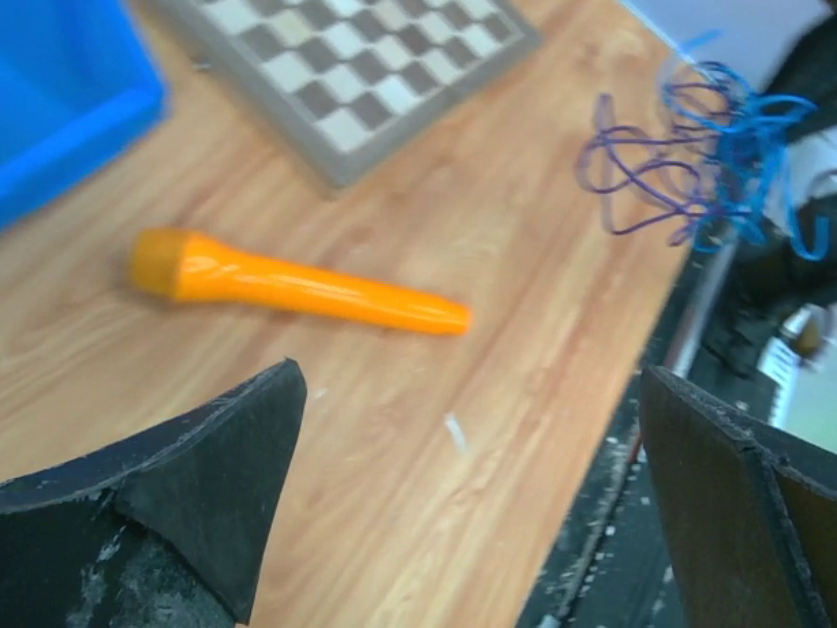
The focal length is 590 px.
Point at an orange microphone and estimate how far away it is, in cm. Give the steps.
Pixel: (187, 266)
Edge pixels: (133, 253), (455, 334)
Size in the image = √((455 - 133)² + (334 - 253)²) = 332 px
Actual size ≈ 22.4 cm
Depth = focal length · actual size / size in the image = 590 · 22.4 / 332 = 39.8 cm
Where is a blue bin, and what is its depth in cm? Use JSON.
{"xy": [26, 92], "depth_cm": 40.0}
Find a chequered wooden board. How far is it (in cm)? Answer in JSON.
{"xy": [355, 51], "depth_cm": 49.4}
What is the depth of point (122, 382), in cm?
37.2
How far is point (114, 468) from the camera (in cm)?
8.0
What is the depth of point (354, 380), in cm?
43.3
